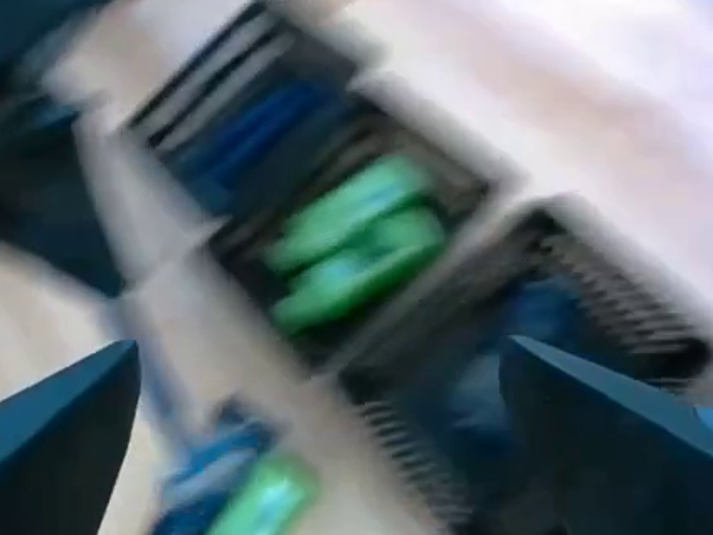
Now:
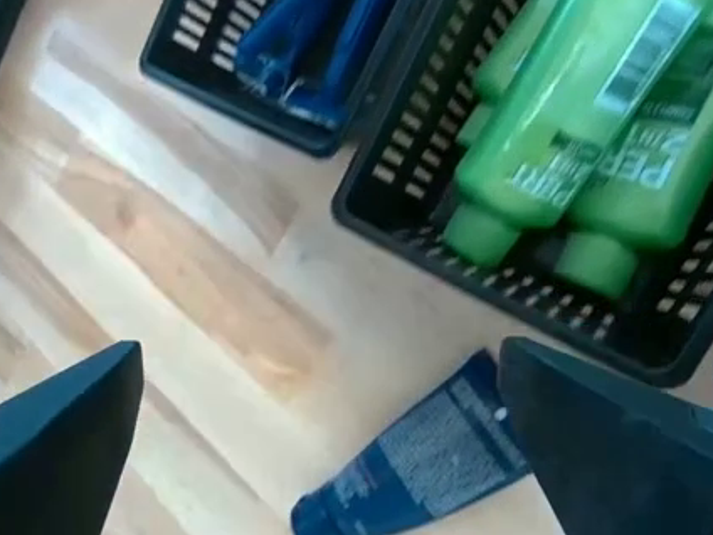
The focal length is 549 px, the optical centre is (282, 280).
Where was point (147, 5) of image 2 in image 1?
[145, 85]
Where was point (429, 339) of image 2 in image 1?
[235, 346]
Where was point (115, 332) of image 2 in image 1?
[39, 286]
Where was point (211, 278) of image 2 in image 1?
hidden
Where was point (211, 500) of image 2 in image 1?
hidden
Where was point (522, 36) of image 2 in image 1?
[328, 201]
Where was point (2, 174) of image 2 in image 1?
out of view
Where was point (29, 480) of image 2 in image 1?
on the gripper
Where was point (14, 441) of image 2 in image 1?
on the gripper
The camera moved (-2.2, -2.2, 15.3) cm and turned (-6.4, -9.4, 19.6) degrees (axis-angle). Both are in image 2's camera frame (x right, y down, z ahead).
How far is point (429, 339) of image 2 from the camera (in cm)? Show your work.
Match in image 1: (235, 346)
Lens distortion: small
Without the rotation = (235, 346) rotated by (6.4, 9.4, -19.6) degrees = (338, 282)
Shift in x = 338 − 429 = -91 px
Pixels from centre = 338 − 282 = 56 px
Depth = (focal length × move right − pixels from centre × move ahead) / shift = (549 × (-2.2) − 56 × 15.3) / (-91) = (-1207.8 − 856.8) / (-91) = -2064.6 / (-91) = 22.7 cm
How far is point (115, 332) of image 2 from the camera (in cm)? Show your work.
Match in image 1: (39, 286)
Lens distortion: small
Without the rotation = (39, 286) rotated by (6.4, 9.4, -19.6) degrees = (144, 289)
Shift in y = 289 − 332 = -43 px
Pixels from centre = 289 − 280 = 9 px
Depth = (focal length × move down − pixels from centre × move ahead) / shift = (549 × (-2.2) − 9 × 15.3) / (-43) = (-1207.8 − 137.7) / (-43) = -1345.5 / (-43) = 31.3 cm
